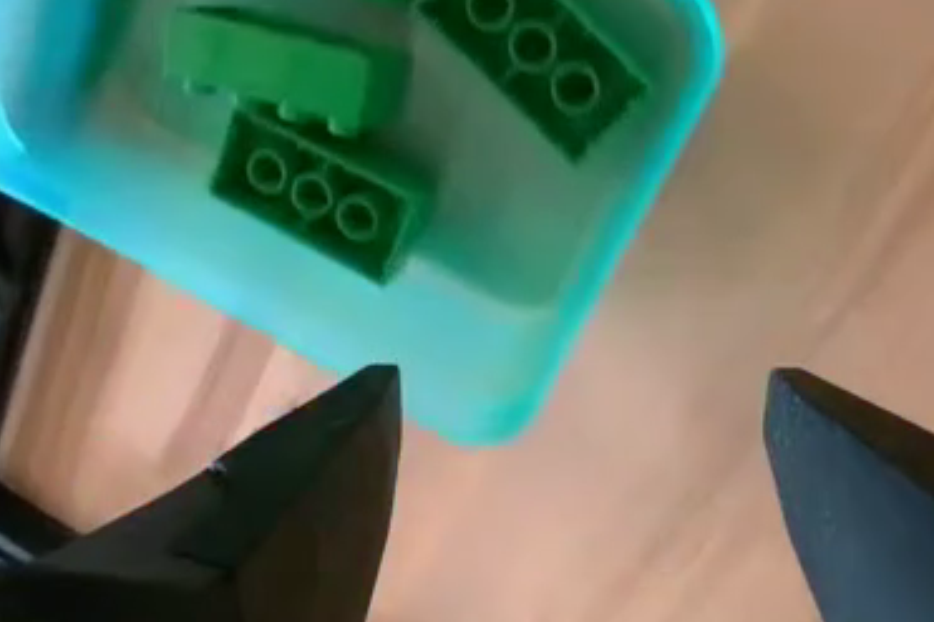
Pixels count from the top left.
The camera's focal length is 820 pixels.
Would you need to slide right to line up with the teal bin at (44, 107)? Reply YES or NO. NO
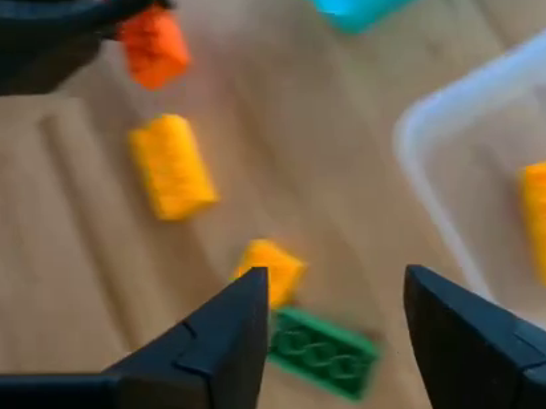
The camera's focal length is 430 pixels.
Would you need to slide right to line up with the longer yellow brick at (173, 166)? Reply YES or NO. NO
